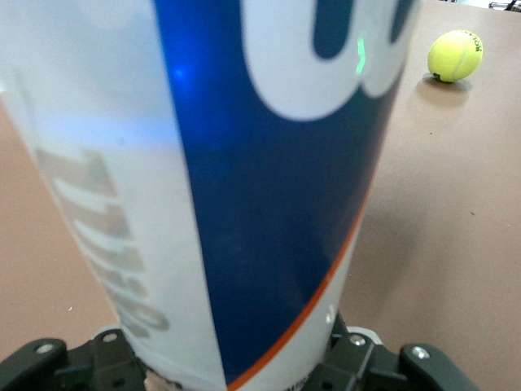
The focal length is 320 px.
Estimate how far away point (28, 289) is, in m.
0.201
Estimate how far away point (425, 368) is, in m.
0.095
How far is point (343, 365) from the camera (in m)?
0.097
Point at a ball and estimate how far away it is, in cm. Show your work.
Pixel: (454, 55)
Opposite edges: (437, 38), (472, 73)
Span in pixels = √((472 - 437)² + (73 - 38)²) = 49 px
Physical span ≈ 6.8 cm
Depth = focal length × physical span / span in pixels = 320 × 6.8 / 49 = 44.4 cm
